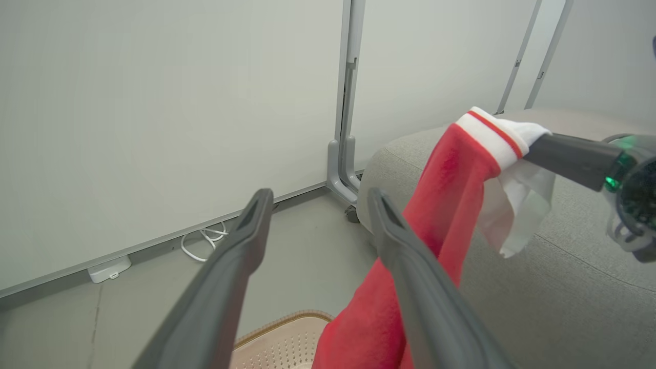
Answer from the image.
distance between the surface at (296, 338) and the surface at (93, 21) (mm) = 681
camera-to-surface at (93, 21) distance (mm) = 422
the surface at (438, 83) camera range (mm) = 1048
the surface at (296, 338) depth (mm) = 444
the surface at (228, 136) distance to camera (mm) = 662
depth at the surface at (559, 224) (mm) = 355
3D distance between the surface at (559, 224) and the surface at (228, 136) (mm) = 701
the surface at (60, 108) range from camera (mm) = 448
